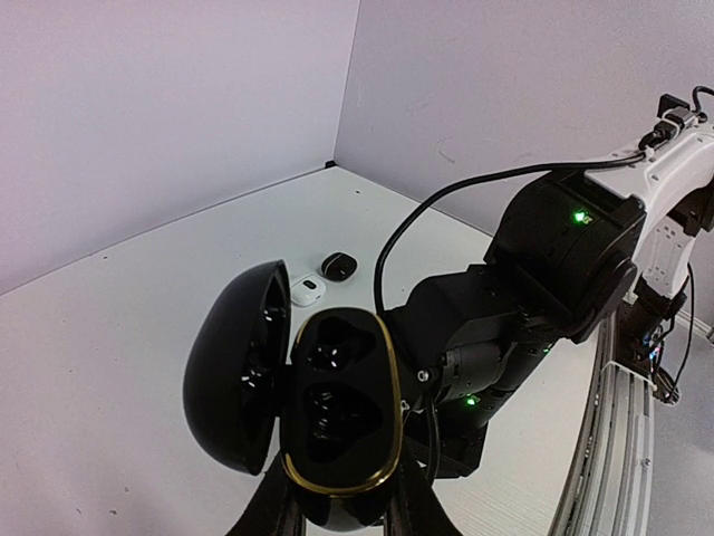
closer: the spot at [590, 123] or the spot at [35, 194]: The spot at [35, 194].
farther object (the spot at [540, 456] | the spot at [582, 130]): The spot at [582, 130].
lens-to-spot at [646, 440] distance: 35.2 cm.
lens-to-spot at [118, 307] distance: 43.8 cm.
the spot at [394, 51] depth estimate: 77.4 cm.
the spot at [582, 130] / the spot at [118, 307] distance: 84.9 cm.
